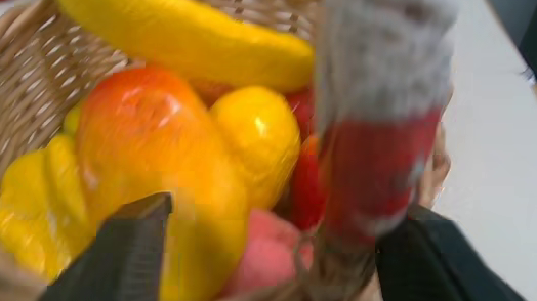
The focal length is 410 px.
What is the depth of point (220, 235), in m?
0.15
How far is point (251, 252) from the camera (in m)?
0.16
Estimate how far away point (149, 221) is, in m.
0.08
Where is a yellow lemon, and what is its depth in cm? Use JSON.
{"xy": [259, 131], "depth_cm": 18.6}
